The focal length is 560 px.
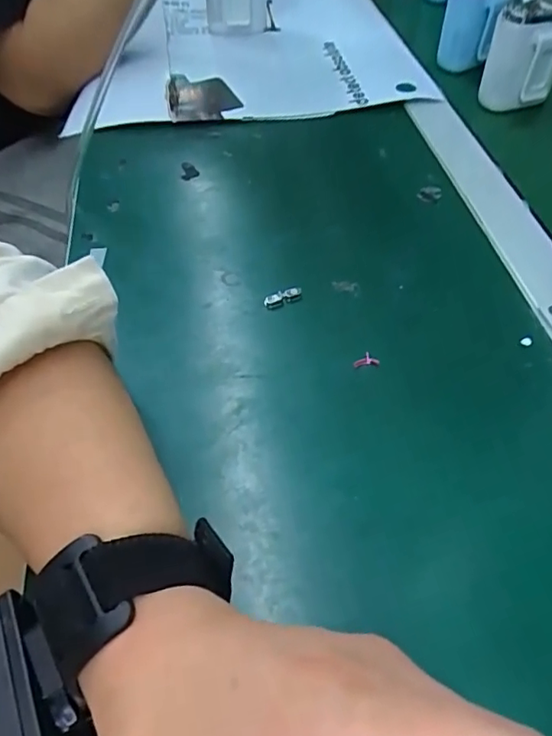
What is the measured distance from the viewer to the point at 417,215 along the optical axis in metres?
0.417

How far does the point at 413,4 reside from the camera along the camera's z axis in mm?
685

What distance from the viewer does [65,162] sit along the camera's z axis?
645mm

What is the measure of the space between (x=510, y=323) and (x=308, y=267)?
132 millimetres

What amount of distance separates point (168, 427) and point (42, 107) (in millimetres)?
468

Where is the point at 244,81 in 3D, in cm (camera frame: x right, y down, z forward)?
(-3.6, -32.5, 63.2)

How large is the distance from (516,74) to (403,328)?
0.296 meters

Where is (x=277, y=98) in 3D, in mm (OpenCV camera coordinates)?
(2, -327, 675)

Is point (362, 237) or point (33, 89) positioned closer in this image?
point (362, 237)

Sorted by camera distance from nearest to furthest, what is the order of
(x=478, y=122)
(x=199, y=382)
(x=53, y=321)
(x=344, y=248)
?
(x=53, y=321) → (x=199, y=382) → (x=344, y=248) → (x=478, y=122)

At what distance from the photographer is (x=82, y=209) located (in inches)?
17.30

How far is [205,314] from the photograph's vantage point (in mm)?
350

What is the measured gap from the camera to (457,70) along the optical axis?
22.70 inches

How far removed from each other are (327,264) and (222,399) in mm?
124

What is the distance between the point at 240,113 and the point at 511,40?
0.239 metres

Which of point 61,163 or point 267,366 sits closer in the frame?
point 267,366

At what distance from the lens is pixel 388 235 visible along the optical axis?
0.400 m

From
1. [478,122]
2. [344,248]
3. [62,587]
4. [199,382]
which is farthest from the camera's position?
[478,122]

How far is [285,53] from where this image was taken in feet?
1.990

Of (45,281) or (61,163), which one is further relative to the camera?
(61,163)

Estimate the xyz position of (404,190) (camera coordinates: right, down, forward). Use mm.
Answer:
(100, -139, 435)

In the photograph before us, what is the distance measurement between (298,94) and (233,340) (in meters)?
0.474

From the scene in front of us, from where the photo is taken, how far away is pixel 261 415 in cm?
30.0
